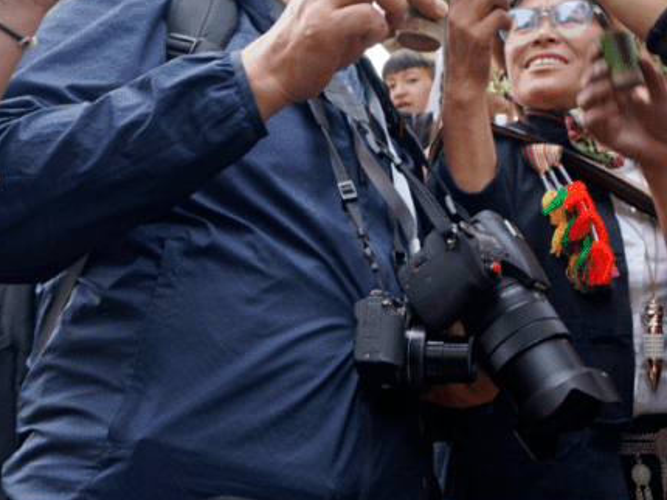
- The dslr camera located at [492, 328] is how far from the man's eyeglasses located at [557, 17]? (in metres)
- Approx. 0.88 m
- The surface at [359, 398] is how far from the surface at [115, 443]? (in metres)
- Approx. 0.20 m
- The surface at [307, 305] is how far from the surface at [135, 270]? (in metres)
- Approx. 0.14 m
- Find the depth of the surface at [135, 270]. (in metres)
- Approx. 1.18 m
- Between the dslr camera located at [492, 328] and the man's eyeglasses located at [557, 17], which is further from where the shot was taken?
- The man's eyeglasses
